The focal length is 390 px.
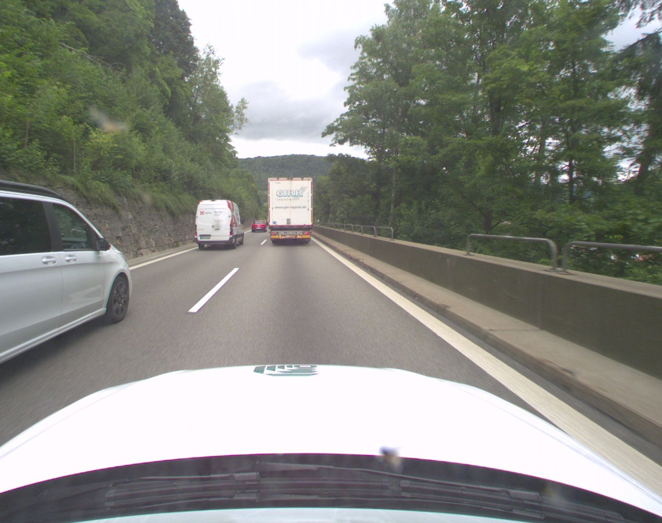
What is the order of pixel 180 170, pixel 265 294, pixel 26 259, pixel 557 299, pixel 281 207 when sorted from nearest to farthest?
pixel 26 259 < pixel 557 299 < pixel 265 294 < pixel 281 207 < pixel 180 170

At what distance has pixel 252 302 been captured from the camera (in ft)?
23.3

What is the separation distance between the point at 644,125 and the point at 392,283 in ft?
36.0

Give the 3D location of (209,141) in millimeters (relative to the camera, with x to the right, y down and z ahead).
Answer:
(-20475, -19613, 60944)

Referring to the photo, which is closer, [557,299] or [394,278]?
[557,299]

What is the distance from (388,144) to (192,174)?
55.1 feet

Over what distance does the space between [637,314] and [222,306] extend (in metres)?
5.38

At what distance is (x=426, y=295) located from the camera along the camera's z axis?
7.27 meters

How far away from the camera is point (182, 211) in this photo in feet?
75.9

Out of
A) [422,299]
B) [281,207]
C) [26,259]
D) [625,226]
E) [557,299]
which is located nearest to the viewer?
[26,259]

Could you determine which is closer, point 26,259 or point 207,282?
point 26,259

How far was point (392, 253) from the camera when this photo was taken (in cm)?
1202

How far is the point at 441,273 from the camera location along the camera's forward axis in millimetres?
8312

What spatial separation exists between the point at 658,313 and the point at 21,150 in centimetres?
1167

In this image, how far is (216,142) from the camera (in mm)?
60010

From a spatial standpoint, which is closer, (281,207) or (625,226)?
(625,226)

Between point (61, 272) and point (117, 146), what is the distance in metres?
11.9

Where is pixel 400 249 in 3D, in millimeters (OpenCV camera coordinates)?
(1829, -337, 10994)

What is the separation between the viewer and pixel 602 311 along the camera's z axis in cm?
434

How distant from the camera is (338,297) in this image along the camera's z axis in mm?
7627

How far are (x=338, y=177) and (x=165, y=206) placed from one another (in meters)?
35.8

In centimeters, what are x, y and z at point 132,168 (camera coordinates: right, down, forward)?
(-956, -433, 1716)

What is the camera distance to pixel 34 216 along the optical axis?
374cm
